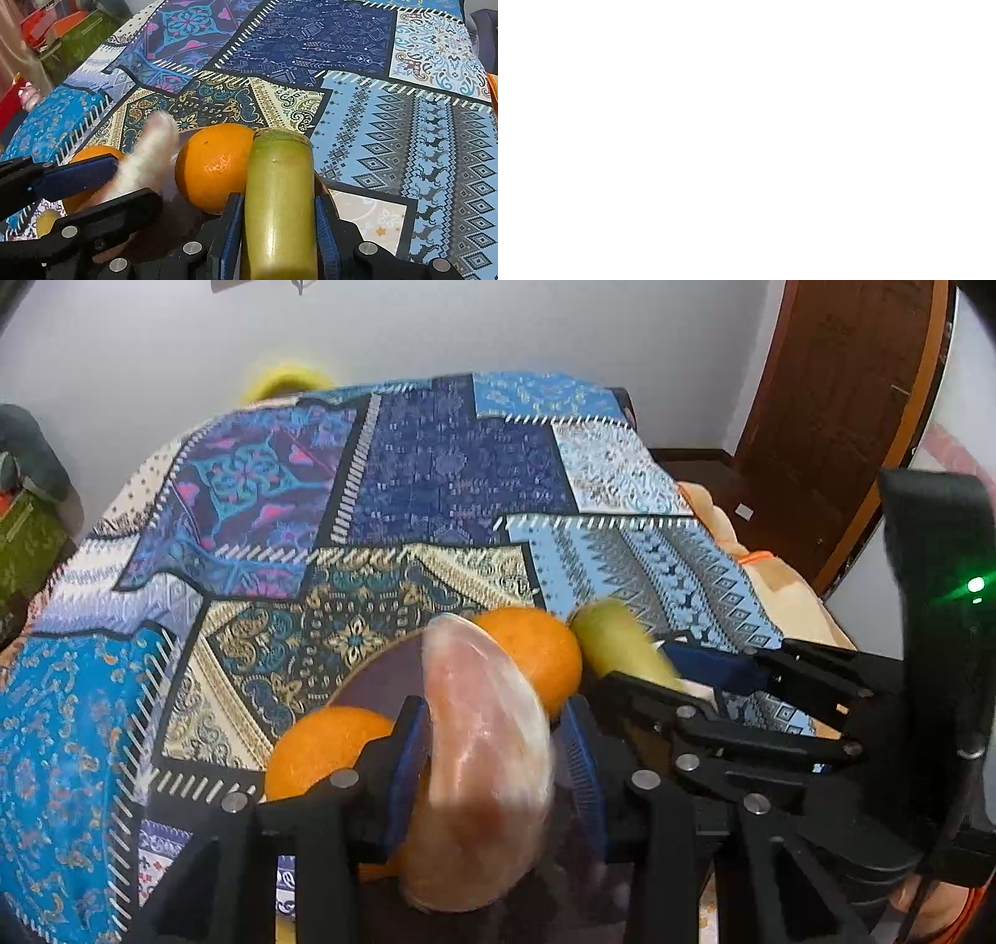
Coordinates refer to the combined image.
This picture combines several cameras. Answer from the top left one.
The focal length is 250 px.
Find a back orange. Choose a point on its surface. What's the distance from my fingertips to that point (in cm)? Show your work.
Where the fingertips would meet: at (278, 210), depth ≈ 12.9 cm
Back orange: at (213, 168), depth ≈ 13.8 cm
Forward = object depth - fingertip depth = 13.8 - 12.9 = 0.9 cm
Right of the fingertips ≈ -3.7 cm
Down from the fingertips ≈ -2.1 cm
Total distance = √(forward² + right² + down²) = √(0.9² + (-3.7)² + (-2.1)²) = 4.3 cm
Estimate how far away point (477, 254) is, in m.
0.108
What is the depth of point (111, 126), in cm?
25.3
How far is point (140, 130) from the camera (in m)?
0.242
